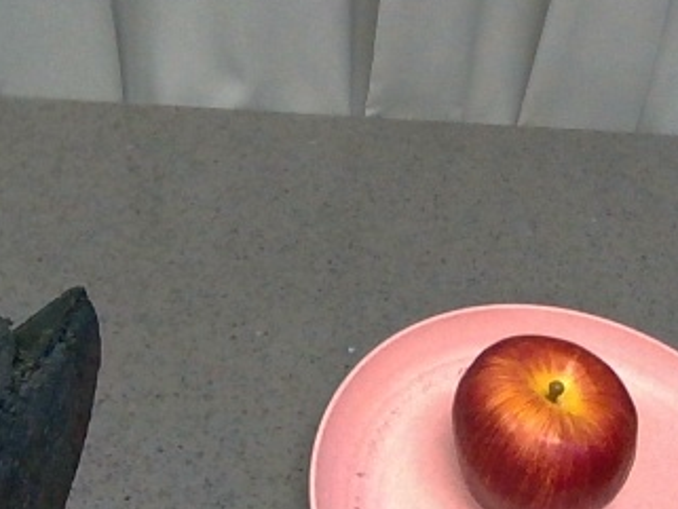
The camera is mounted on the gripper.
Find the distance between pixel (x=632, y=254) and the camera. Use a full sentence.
The z-distance from the camera to pixel (x=632, y=254) is 569 mm.
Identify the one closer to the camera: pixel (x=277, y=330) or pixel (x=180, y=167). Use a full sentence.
Of the two, pixel (x=277, y=330) and pixel (x=180, y=167), the one nearest the camera is pixel (x=277, y=330).
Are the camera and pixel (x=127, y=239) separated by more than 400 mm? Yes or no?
Yes.
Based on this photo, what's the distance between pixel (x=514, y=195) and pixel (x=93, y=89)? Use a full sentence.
Pixel (x=514, y=195) and pixel (x=93, y=89) sit about 350 mm from each other.
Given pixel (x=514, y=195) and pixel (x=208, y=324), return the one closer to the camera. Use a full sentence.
Depth-wise, of pixel (x=514, y=195) and pixel (x=208, y=324), the nearer is pixel (x=208, y=324).
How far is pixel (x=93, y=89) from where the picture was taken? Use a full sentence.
The z-distance from the camera to pixel (x=93, y=89) is 688 mm.
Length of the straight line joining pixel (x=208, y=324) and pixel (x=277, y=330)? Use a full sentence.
The segment joining pixel (x=208, y=324) and pixel (x=277, y=330) has a length of 41 mm.
